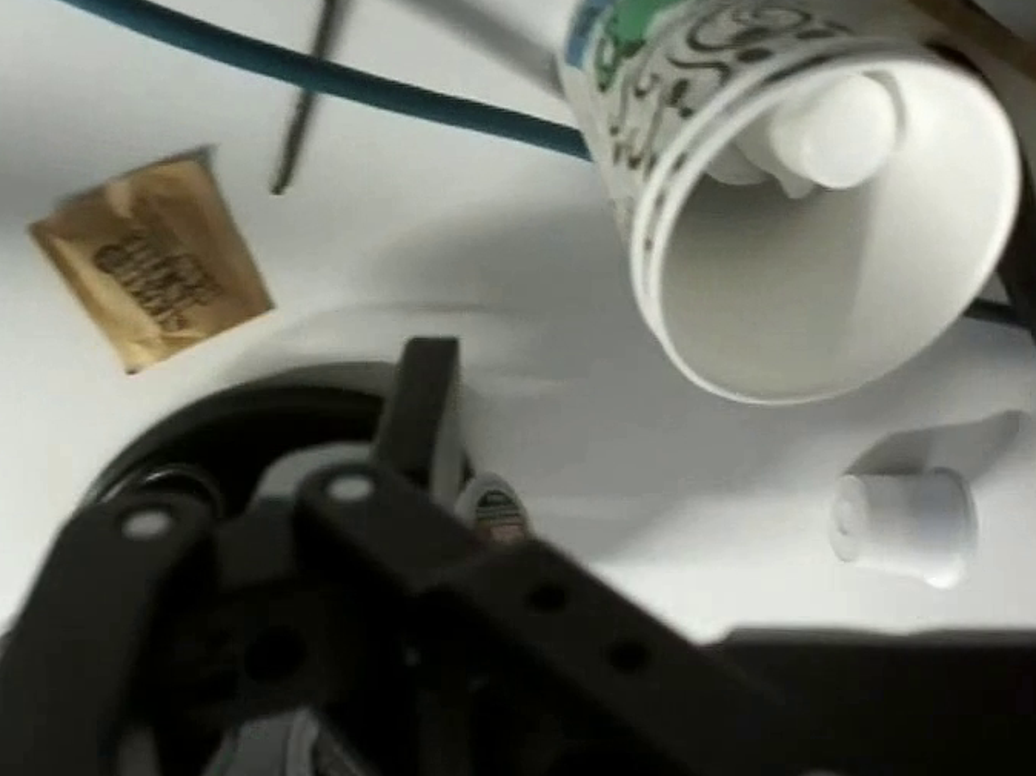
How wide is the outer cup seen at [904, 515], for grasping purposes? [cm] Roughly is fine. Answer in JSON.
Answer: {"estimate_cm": 6}
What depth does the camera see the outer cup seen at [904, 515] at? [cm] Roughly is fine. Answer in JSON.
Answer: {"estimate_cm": 47}
